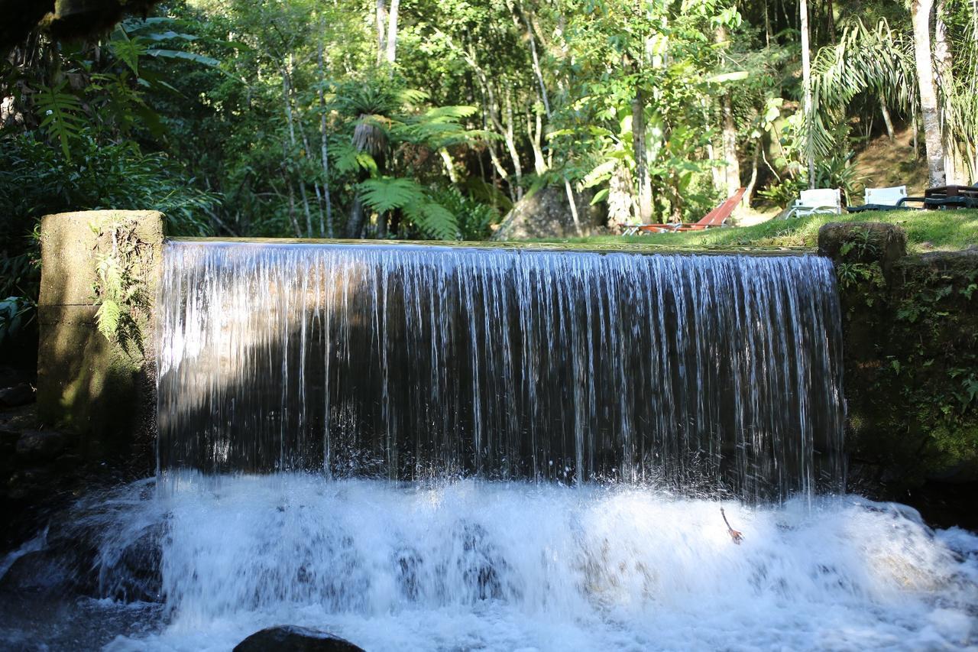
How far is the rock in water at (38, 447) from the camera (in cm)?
646.1
